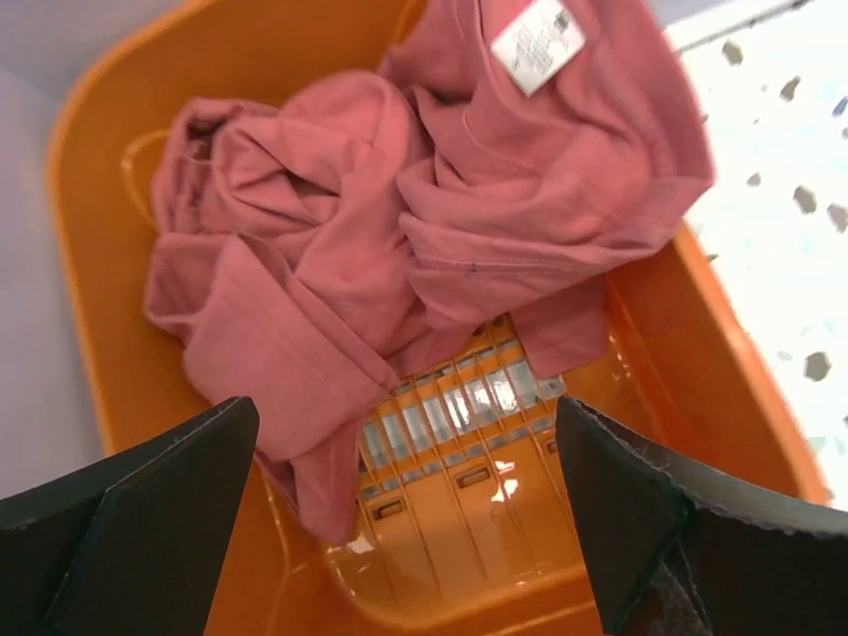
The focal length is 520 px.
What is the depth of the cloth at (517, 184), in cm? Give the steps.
Physical size ~ 12.3 cm
Endpoints: (405, 199), (709, 159)
Size in the image = sqrt((709 - 405)**2 + (199 - 159)**2) = 307 px
Depth = focal length * physical size / size in the image = 520 * 12.3 / 307 = 20.8 cm
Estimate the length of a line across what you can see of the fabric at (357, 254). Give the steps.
Physical size ~ 26.0 cm
Endpoints: (190, 377), (660, 35)
Size in the image = sqrt((660 - 190)**2 + (377 - 35)**2) = 581 px
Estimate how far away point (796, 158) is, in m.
0.351
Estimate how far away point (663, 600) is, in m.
0.082
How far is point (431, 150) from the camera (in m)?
0.286
